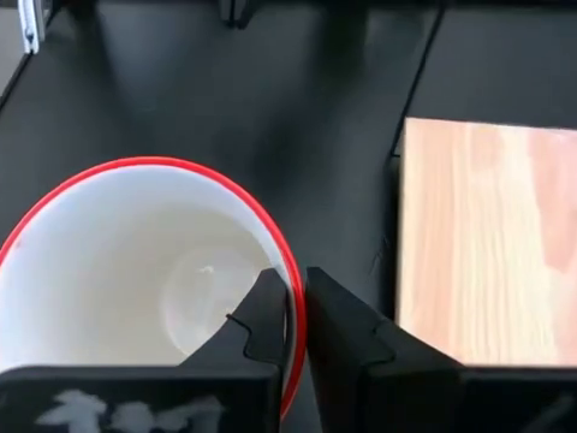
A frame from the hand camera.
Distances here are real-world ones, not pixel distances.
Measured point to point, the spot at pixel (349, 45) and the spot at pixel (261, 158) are 176 mm apart.
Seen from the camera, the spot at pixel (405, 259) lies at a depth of 277 mm.
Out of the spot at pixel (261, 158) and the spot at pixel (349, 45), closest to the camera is the spot at pixel (261, 158).
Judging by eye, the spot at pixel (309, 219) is 347 mm from the camera.
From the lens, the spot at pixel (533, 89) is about 399 mm away.
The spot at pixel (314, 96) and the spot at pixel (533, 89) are 211 mm apart.
